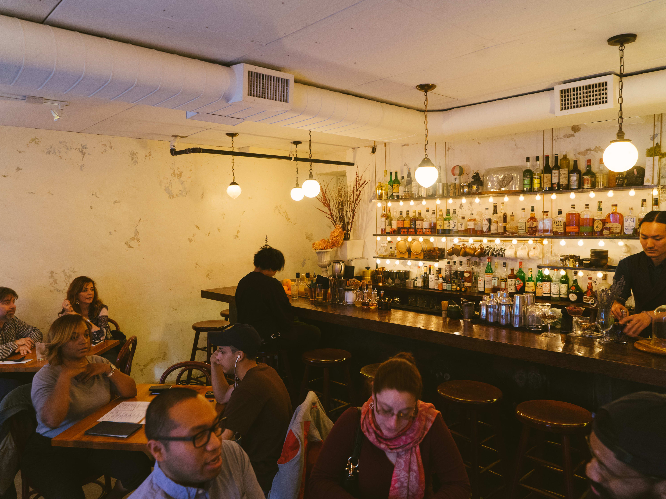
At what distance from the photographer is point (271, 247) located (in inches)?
199

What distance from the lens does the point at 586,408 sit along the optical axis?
2723mm

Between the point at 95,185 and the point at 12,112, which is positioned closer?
the point at 12,112

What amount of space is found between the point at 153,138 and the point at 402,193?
10.5 feet

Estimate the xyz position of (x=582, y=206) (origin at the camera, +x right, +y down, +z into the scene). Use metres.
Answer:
(2.52, -0.44, 4.49)

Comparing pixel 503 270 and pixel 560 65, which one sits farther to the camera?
pixel 503 270

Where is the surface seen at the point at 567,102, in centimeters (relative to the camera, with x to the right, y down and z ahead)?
(189, -118, 359)

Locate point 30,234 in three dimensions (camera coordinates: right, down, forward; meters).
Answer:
(-3.17, -0.16, 4.65)

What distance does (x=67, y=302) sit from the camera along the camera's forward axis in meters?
4.18

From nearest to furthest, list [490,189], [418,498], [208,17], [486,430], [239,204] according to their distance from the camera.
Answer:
[418,498], [208,17], [486,430], [490,189], [239,204]

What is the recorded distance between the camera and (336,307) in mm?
4141

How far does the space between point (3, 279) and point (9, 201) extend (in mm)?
789

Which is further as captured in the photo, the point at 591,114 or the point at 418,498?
the point at 591,114

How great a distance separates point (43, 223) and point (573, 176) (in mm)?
5477

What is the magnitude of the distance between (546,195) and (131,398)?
4.30 m

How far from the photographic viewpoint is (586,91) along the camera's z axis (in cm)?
348

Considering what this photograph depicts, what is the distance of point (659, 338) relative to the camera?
2.53 m

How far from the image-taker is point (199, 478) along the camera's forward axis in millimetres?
1409

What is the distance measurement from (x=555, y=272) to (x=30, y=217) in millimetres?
5523

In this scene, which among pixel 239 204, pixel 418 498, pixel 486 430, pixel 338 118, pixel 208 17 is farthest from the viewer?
pixel 239 204

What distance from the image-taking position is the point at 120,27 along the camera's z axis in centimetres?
252

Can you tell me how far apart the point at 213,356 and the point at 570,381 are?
2.19 m

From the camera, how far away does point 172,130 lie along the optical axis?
198 inches
